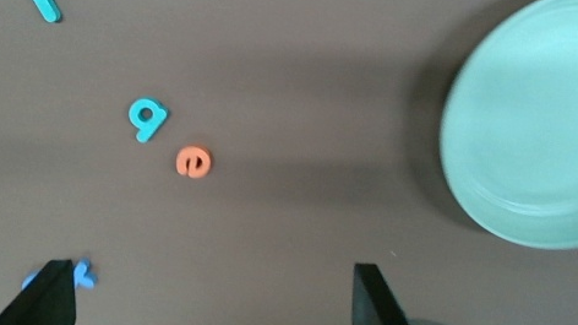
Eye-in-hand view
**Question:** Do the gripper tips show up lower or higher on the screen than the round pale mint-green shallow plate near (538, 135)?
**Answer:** Lower.

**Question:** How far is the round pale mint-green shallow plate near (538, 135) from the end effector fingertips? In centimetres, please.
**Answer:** 30.4 cm.

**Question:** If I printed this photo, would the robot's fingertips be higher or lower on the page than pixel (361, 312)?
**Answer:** Higher.

